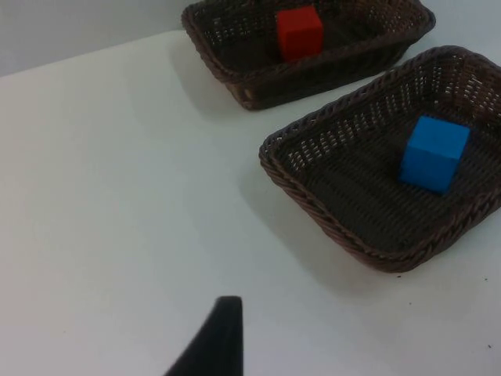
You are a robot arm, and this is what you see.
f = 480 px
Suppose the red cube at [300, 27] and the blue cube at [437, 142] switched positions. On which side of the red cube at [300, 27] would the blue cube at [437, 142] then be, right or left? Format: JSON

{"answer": "left"}

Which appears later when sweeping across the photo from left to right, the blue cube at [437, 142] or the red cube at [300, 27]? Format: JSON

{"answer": "the blue cube"}

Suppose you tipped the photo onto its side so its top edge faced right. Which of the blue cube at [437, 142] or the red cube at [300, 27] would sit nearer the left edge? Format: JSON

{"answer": "the blue cube"}

